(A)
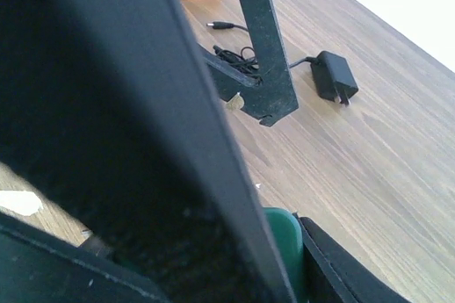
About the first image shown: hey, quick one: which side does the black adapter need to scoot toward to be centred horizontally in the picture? left
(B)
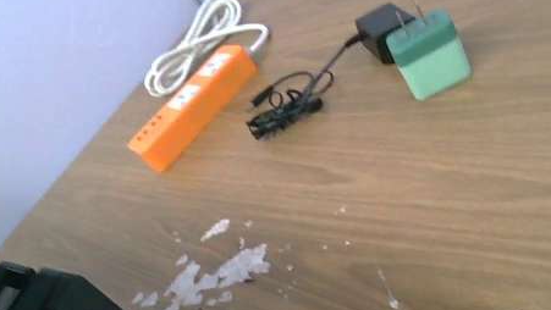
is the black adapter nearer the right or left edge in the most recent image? right
